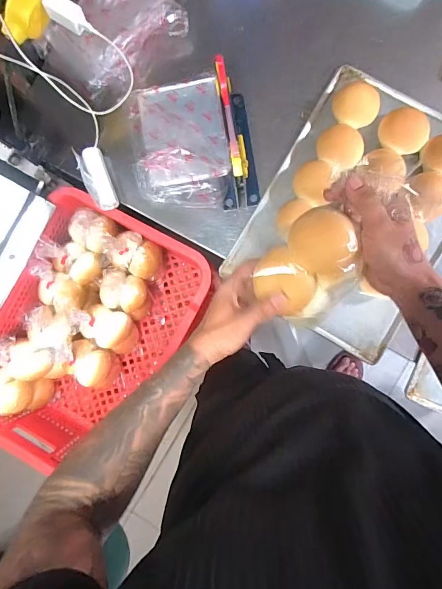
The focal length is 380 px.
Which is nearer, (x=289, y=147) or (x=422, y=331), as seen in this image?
(x=422, y=331)

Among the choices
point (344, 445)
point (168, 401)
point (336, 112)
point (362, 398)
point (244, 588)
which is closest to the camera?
point (244, 588)

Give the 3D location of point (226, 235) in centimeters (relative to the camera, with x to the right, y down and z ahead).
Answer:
(1.1, -11.2, 70.7)

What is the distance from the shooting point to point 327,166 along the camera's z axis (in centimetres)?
66.3

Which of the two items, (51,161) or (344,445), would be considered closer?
(344,445)

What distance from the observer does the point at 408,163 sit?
674 mm

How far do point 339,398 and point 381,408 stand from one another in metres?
0.043

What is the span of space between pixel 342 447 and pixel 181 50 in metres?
0.749

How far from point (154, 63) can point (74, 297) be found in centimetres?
49.6

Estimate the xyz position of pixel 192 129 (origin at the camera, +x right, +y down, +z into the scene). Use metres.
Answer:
(-0.054, -0.311, 0.707)

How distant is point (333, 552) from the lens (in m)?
0.225

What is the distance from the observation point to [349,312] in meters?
0.678

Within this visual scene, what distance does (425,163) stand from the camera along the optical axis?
2.167 feet

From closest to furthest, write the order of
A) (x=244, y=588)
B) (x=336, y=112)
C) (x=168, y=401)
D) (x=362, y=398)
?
(x=244, y=588)
(x=362, y=398)
(x=168, y=401)
(x=336, y=112)

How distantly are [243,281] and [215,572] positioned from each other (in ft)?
1.019

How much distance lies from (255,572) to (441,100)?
0.801 meters

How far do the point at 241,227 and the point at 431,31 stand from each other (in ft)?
1.588

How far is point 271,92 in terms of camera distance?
713mm

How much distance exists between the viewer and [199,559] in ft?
0.754

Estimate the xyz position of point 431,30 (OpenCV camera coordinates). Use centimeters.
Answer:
(37.6, -47.2, 67.2)

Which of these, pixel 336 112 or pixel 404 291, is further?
pixel 336 112

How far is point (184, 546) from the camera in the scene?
0.243 m

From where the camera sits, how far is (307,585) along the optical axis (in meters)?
0.206
